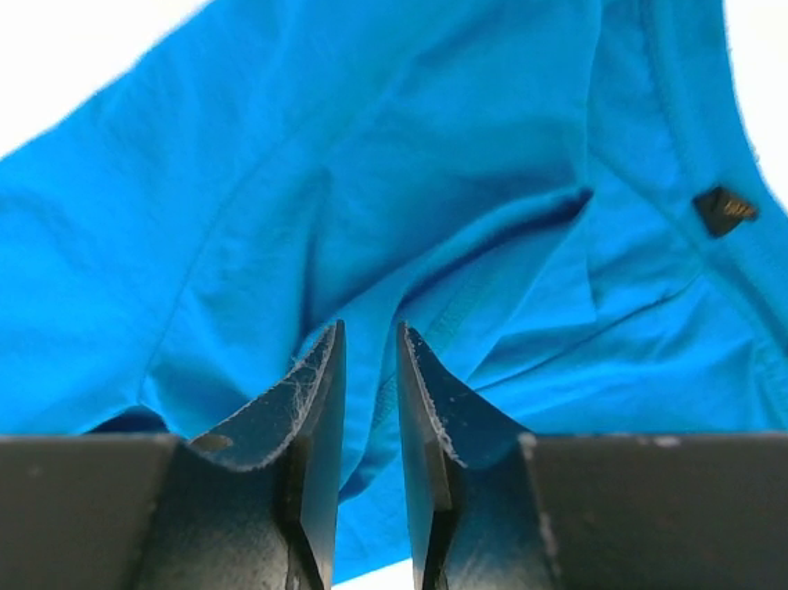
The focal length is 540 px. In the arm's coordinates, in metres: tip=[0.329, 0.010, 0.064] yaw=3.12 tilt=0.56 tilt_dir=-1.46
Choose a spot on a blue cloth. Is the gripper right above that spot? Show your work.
Blue cloth: at (457, 133)
Where the gripper would land: (380, 285)
Offset right in the image ≈ 0.025 m
Offset up in the image ≈ 0.052 m
Image right, in the arm's axes = (cos(yaw), sin(yaw)) = (cos(3.12), sin(3.12)) = (-1.000, 0.022)
Image up, in the arm's axes = (-sin(yaw), cos(yaw)) = (-0.022, -1.000)
Move = offset right × image right + offset up × image up = 0.025 × (-1.000, 0.022) + 0.052 × (-0.022, -1.000) = (-0.026, -0.051) m
Target = tip + move = (0.329, 0.010) + (-0.026, -0.051) = (0.303, -0.041) m
Length of the move = √((-0.026)² + (-0.051)²) = 0.057 m
Lined up (within 0.02 m)? 0.057 ≥ 0.02, so no
